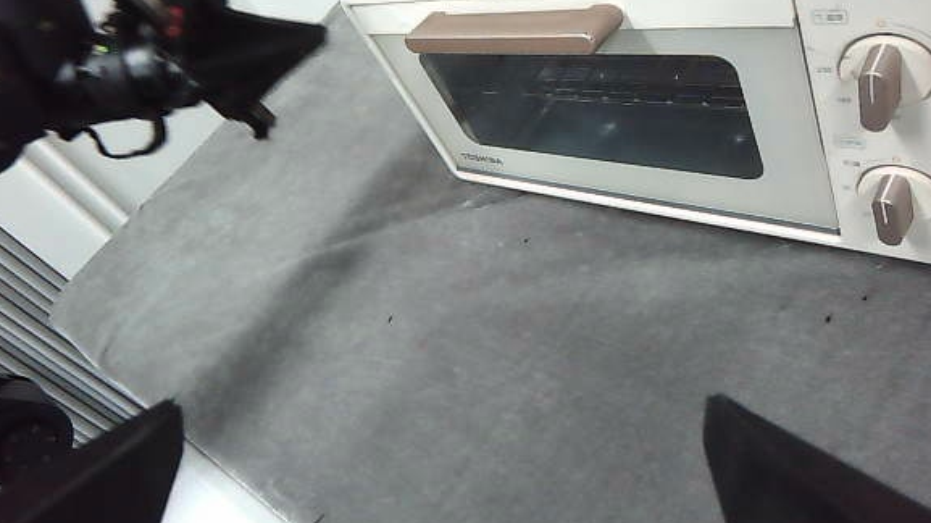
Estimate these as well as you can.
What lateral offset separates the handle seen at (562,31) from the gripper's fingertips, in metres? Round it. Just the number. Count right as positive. 0.06
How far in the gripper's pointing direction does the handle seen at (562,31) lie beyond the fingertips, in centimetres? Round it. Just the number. 27
